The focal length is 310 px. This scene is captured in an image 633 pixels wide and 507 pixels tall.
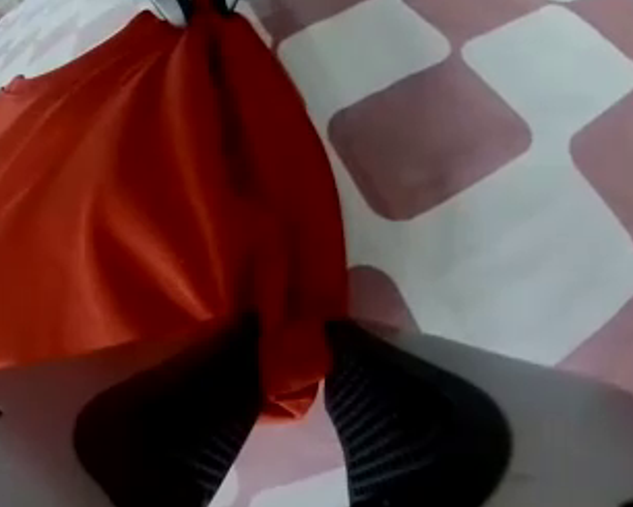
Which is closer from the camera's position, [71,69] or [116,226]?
[116,226]

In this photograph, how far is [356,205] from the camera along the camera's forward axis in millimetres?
128

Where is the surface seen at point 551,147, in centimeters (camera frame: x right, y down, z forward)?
(10.4, -4.0, 11.5)

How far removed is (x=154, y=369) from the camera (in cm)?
7.1

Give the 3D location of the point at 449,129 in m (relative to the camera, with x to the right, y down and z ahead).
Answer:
(0.061, -0.053, 0.127)

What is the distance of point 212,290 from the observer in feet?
0.407

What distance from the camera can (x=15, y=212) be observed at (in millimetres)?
147

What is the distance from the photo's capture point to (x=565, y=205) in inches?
4.30

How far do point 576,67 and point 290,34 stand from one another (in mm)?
167

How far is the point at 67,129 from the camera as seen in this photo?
0.501 ft

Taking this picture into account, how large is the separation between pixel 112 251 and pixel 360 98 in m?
0.139

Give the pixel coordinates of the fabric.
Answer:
(123, 183)

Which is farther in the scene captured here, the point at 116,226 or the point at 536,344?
the point at 116,226

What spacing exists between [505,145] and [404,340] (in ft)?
0.307

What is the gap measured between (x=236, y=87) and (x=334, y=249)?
0.093 m

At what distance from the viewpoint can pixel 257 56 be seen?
0.147m

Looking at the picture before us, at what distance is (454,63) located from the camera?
0.436 ft

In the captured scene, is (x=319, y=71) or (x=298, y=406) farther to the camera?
(x=319, y=71)
